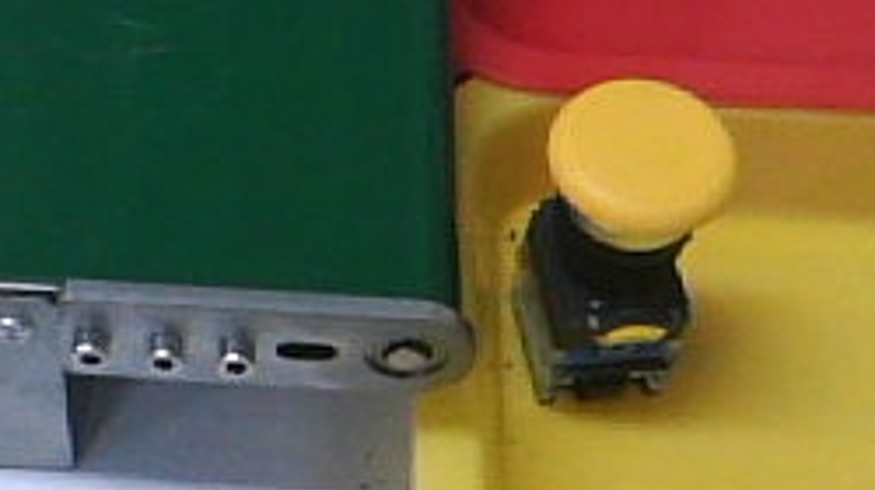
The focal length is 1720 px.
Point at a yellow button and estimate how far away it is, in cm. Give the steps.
Pixel: (638, 152)
Edges: (565, 198), (719, 121)
Size in pixels = sqrt((719 - 565)^2 + (198 - 121)^2) = 172 px
Real size ≈ 3.6 cm
Distance from the camera = focal length * real size / size in pixels = 1720 * 3.6 / 172 = 36.0 cm
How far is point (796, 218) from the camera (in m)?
0.43
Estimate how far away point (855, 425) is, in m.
0.39
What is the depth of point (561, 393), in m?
0.40
